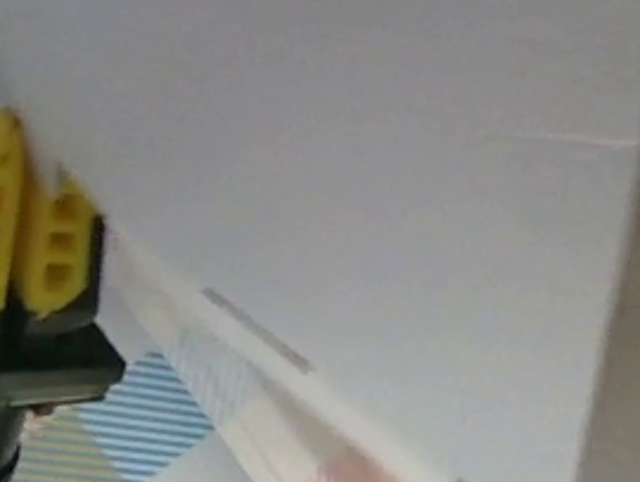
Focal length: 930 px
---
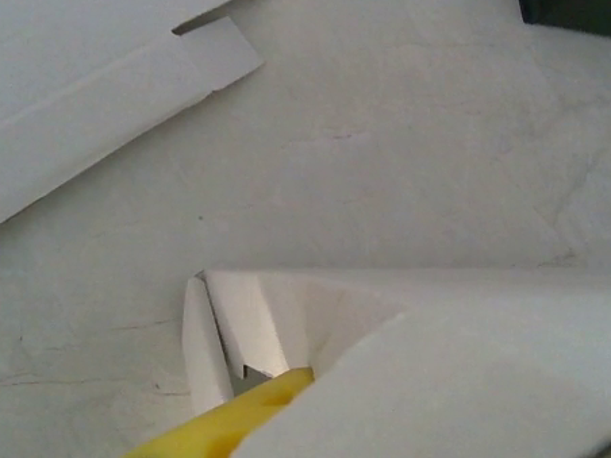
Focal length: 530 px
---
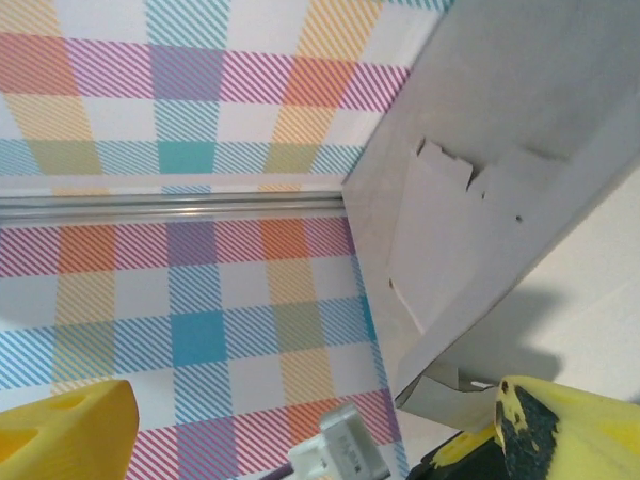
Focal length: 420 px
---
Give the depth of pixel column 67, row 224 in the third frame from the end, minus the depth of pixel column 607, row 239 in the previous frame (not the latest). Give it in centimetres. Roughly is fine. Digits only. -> 6
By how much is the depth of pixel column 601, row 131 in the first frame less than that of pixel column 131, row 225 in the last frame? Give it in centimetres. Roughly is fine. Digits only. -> 58
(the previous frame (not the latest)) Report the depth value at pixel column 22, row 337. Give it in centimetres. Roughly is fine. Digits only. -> 16
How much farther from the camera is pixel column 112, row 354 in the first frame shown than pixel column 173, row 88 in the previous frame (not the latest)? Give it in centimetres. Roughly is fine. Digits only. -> 17
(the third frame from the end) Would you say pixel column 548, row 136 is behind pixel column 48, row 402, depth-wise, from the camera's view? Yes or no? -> No
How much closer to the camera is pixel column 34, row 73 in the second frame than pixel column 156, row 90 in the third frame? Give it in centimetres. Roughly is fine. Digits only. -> 37
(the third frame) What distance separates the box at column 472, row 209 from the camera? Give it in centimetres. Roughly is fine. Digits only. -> 44
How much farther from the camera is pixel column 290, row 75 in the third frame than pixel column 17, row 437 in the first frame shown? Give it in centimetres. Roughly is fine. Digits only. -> 21
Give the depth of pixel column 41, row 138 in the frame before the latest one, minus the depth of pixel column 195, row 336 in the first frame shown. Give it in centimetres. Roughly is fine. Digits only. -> -44
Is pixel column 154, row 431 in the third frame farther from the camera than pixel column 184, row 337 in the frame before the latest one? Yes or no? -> Yes
